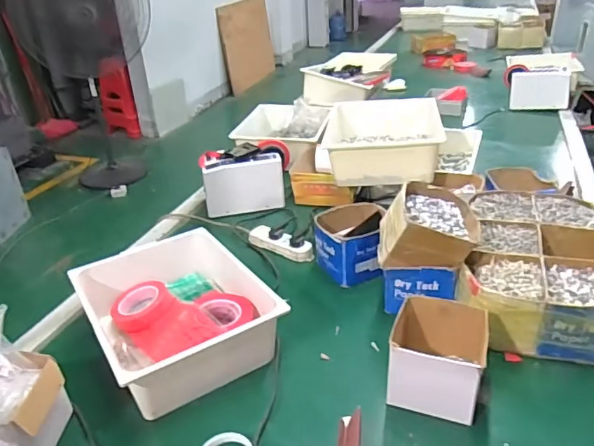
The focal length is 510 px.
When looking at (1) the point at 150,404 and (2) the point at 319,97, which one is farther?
(2) the point at 319,97

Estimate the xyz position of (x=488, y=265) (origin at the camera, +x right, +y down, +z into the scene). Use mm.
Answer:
(349, 77, 923)

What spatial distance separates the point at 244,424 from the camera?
2.502 feet

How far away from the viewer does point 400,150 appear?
120.3 cm

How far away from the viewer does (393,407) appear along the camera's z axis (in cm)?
77.8

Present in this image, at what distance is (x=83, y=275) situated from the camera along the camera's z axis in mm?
970

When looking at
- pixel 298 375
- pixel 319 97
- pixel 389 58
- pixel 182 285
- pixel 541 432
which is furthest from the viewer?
pixel 389 58

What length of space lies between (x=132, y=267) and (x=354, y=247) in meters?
0.452

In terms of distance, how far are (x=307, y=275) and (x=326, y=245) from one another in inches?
3.33

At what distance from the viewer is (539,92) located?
1966 millimetres

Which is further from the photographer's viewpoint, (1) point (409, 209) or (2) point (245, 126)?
(2) point (245, 126)

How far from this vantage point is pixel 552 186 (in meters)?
1.213

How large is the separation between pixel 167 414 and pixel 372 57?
203.5 cm

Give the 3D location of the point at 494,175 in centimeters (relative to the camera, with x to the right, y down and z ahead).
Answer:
(48.1, -11.5, 123.1)

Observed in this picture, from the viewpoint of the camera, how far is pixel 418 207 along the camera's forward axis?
94.7 centimetres

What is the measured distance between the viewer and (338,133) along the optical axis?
1.470 m

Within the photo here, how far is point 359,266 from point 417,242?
0.218m

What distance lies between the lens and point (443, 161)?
143.8cm

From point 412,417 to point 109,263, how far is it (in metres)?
0.634

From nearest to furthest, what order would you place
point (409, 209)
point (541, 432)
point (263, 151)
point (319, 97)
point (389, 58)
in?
point (541, 432), point (409, 209), point (263, 151), point (319, 97), point (389, 58)

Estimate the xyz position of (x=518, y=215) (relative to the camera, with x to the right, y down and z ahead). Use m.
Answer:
(0.457, -0.015, 1.044)

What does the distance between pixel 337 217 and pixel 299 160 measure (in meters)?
0.462

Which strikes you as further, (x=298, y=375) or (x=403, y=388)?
(x=298, y=375)
